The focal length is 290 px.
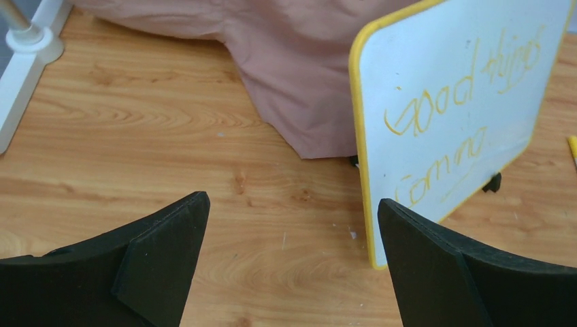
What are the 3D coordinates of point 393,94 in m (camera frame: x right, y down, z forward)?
(0.081, -0.058, 0.236)

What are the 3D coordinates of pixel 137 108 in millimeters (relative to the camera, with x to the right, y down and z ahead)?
(-225, -83, 420)

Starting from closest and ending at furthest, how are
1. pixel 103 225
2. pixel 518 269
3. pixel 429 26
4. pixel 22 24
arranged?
pixel 518 269
pixel 429 26
pixel 103 225
pixel 22 24

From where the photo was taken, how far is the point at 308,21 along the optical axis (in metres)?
0.368

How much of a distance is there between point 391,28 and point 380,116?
6.5 centimetres

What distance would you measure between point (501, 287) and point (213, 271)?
0.336 meters

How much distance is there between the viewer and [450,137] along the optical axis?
31.3 centimetres

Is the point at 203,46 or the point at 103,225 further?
the point at 203,46

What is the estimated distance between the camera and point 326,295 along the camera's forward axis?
358 millimetres

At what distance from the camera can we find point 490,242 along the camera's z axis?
0.417 meters

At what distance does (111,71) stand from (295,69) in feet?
0.908

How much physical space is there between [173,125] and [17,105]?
7.77 inches

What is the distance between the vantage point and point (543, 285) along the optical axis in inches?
2.00

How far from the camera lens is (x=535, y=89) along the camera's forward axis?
38.7 centimetres

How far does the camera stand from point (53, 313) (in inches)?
2.31

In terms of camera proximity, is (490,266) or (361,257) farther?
(361,257)

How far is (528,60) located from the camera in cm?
34.1

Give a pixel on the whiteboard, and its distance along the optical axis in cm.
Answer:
[463,116], 31.1 cm
